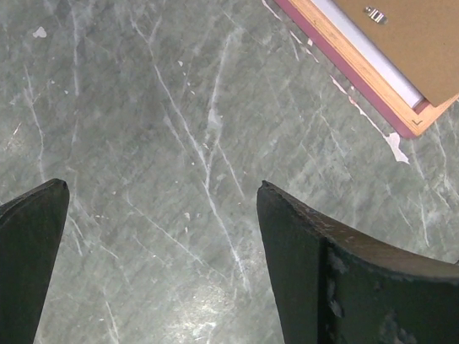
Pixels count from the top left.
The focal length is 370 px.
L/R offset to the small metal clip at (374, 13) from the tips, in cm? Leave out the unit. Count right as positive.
18.2

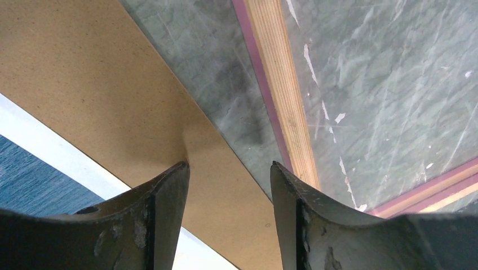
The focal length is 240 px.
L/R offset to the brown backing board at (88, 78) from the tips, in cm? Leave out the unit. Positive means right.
-6.3

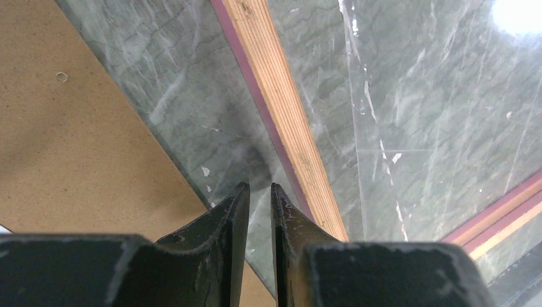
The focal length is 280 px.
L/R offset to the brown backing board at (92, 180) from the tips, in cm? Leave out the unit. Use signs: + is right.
-7.1

